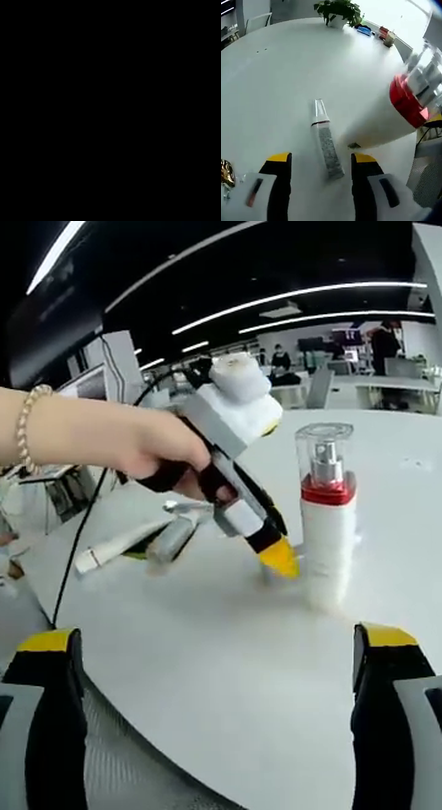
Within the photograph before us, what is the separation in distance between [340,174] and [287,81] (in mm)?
206

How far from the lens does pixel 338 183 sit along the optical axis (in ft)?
0.402

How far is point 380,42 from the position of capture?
690mm

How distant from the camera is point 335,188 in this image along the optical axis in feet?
0.384

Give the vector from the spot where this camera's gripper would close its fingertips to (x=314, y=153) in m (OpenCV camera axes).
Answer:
(-0.009, 0.017, 0.016)

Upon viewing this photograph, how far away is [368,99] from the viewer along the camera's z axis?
0.724 feet

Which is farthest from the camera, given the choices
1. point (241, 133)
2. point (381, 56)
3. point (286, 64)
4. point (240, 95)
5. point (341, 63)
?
point (381, 56)

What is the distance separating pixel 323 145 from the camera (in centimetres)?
12.1

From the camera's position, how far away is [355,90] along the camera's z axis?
0.732ft

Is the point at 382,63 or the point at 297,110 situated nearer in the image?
the point at 297,110

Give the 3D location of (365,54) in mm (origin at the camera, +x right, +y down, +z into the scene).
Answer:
(151, -239, 356)

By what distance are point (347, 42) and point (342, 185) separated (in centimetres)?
53.6

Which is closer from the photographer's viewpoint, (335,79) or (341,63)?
(335,79)

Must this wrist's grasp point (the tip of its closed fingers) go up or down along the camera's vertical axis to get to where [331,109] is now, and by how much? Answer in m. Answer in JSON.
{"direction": "up", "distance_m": 0.052}

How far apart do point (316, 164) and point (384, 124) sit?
0.116m

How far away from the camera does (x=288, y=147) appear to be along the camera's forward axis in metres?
0.133

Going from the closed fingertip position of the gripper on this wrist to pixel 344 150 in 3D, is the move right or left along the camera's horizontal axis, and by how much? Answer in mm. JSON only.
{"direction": "right", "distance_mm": 38}

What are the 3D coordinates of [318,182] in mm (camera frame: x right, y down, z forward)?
(-16, 110, 118)

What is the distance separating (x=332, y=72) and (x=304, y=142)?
182mm

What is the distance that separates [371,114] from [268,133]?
15.4 centimetres

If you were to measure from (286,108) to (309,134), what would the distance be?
0.065 m

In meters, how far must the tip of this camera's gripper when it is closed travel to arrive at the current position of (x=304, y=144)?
0.033

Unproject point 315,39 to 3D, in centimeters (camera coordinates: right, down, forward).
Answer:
(-6.3, -31.5, 34.1)

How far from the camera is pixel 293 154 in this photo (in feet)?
0.426

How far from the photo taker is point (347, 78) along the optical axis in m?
0.240

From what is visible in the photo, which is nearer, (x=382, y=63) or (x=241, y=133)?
(x=241, y=133)

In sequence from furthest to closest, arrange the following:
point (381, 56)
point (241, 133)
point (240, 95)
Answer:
point (381, 56) → point (240, 95) → point (241, 133)
